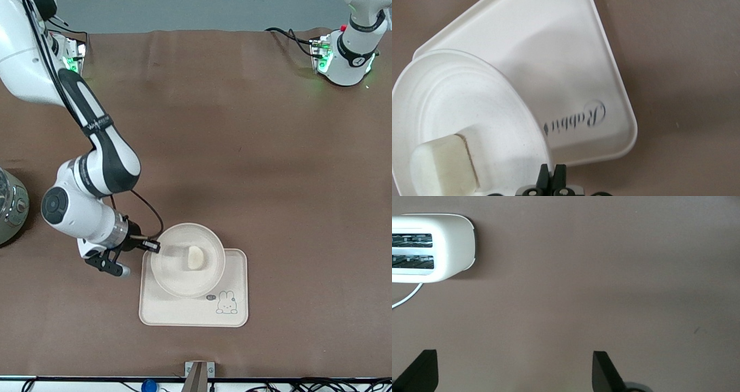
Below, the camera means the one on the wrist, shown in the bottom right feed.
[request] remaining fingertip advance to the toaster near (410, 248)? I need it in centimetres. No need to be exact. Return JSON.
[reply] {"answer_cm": 36}
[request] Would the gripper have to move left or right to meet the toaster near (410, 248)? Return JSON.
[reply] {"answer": "left"}
